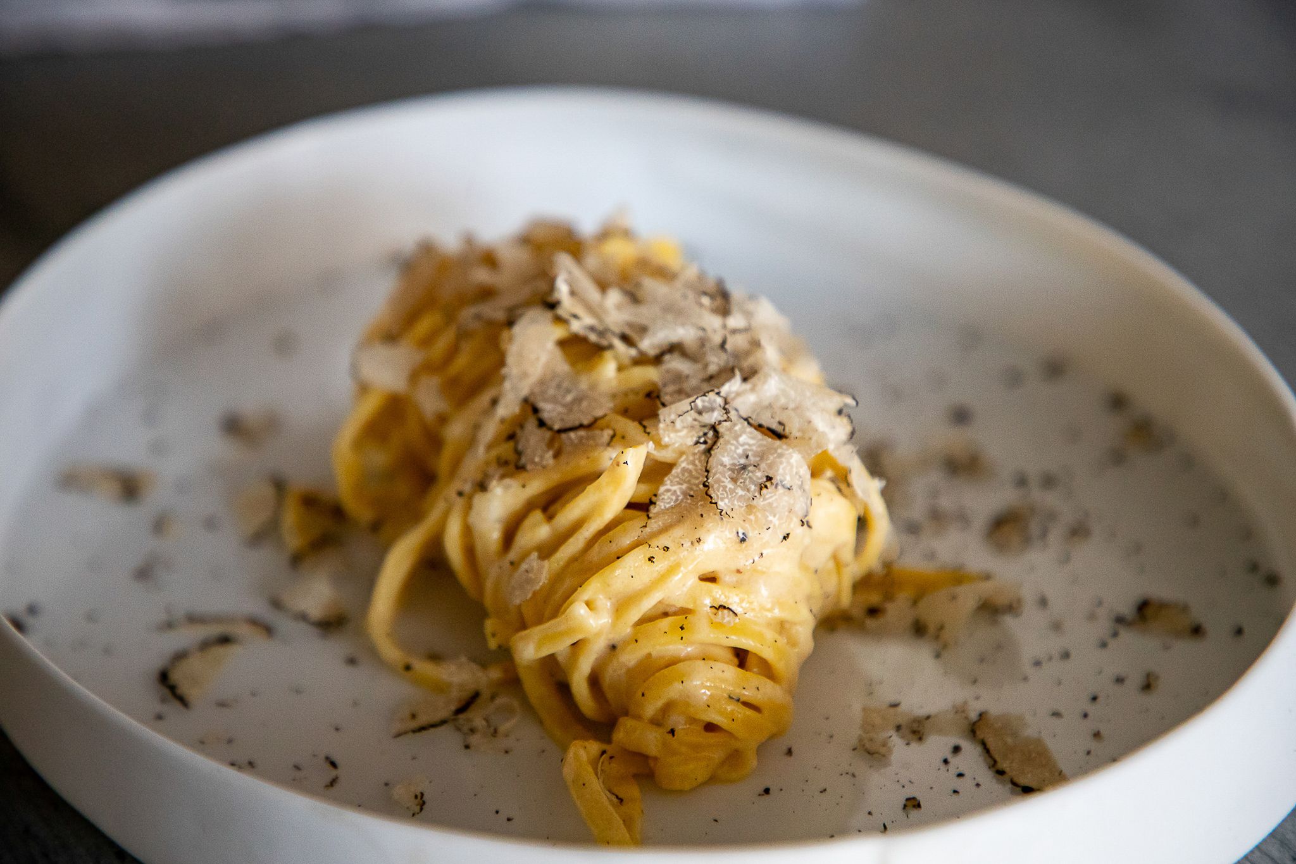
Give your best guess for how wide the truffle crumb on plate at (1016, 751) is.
0.8 cm
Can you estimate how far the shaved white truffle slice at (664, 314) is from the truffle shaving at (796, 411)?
3.2 cm
